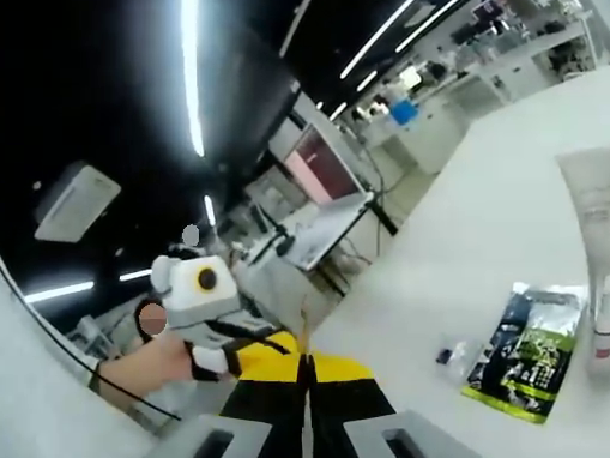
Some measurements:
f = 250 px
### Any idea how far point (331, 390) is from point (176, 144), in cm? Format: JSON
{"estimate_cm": 347.0}

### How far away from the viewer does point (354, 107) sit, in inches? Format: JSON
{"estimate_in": 184.2}

